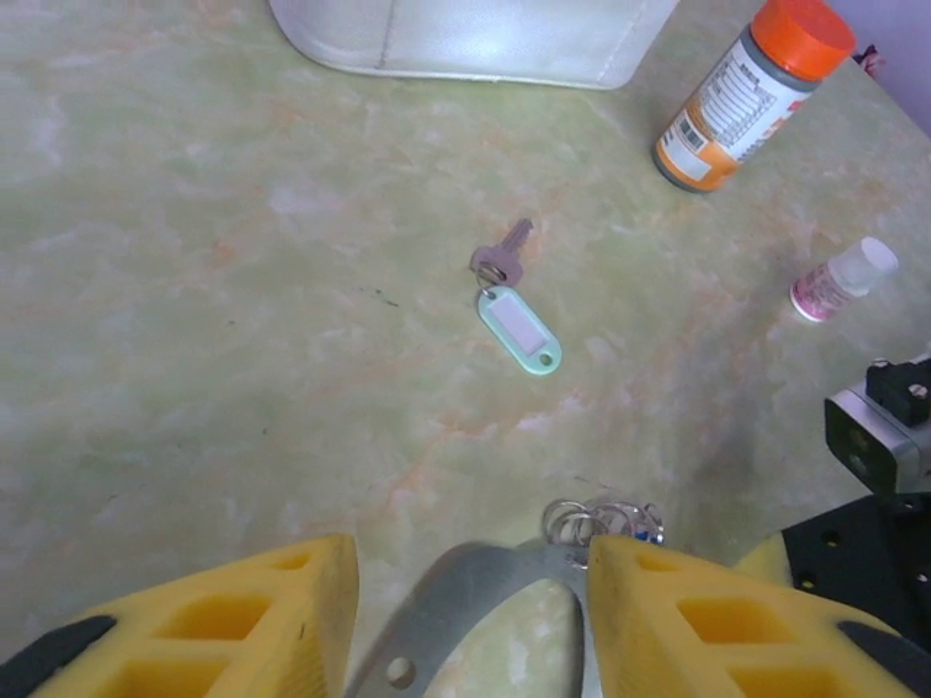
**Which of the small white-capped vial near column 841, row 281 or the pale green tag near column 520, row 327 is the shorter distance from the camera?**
The pale green tag.

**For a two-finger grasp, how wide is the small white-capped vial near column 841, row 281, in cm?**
2.7 cm.

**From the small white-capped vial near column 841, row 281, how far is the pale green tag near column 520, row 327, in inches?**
7.9 in.

